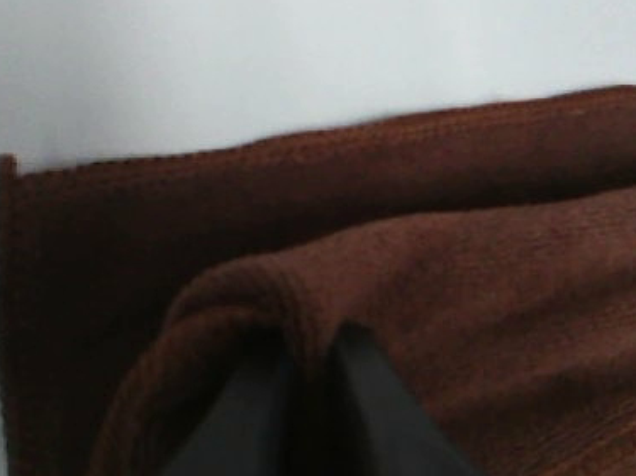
(1) how about the spot at pixel (345, 17), is it farther than 11 cm from the camera
A) Yes B) No
Solution: A
(2) I want to know how far the spot at pixel (602, 182) is from the camera.
A) 41.3 cm B) 20.3 cm
Solution: B
(3) Is the spot at pixel (584, 24) nearer than 8.4 cm to the camera or not?
A) Yes B) No
Solution: B
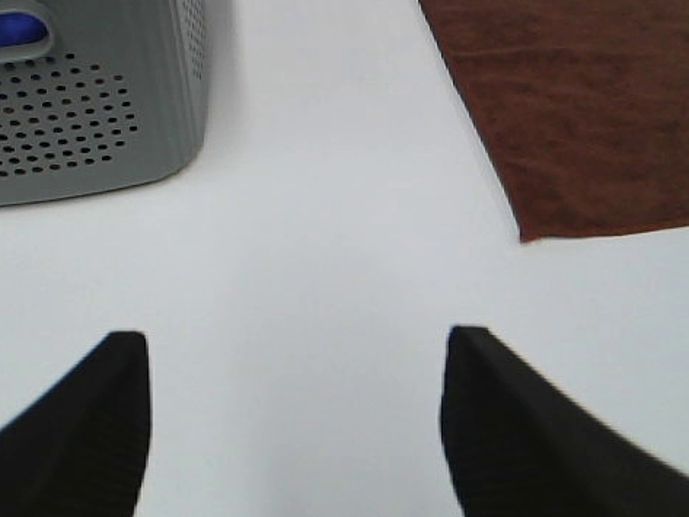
(4) how about the spot at pixel (280, 99), is it farther than 100 cm from the camera
A) No B) Yes
Solution: A
(5) I want to know how far the spot at pixel (345, 12) is from the camera.
A) 57.4 cm B) 117.5 cm
Solution: A
(6) Is the spot at pixel (420, 251) nearer than 76 cm to the camera or not?
A) No B) Yes
Solution: B
